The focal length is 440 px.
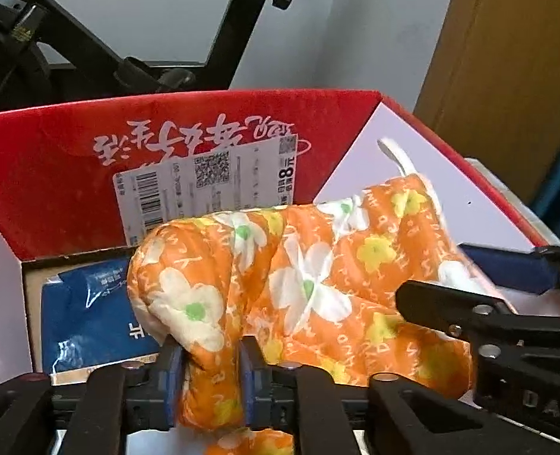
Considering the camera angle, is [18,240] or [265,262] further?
[18,240]

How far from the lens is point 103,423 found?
0.230 feet

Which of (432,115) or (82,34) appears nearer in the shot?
(432,115)

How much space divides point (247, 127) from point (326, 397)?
22.5 centimetres

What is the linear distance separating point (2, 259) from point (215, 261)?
167mm

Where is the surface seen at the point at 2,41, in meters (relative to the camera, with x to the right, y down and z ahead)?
(-0.518, -0.370, 0.677)

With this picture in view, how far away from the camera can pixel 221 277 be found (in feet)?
0.510

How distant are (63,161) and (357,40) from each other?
0.883 m

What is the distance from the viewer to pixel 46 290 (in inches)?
8.96

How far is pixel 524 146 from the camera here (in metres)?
0.680

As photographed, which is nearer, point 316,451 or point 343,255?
point 316,451

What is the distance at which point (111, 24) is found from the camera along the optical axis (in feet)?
3.212

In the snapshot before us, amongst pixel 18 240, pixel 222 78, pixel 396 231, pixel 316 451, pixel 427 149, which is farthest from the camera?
pixel 222 78

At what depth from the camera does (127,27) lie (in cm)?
99.3

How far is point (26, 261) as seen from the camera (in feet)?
0.888

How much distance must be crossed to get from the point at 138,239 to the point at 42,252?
0.069 meters

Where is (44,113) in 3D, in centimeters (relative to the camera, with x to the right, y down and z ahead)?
(-12.8, -6.5, 21.5)

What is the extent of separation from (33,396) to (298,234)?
12.8 cm

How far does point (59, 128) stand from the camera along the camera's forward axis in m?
0.225

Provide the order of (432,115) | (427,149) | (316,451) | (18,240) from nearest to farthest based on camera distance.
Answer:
(316,451) < (18,240) < (427,149) < (432,115)

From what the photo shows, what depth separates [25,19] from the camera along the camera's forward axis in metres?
0.679

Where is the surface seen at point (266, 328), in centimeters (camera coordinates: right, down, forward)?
(-0.5, 3.8, 16.4)

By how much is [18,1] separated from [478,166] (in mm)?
848
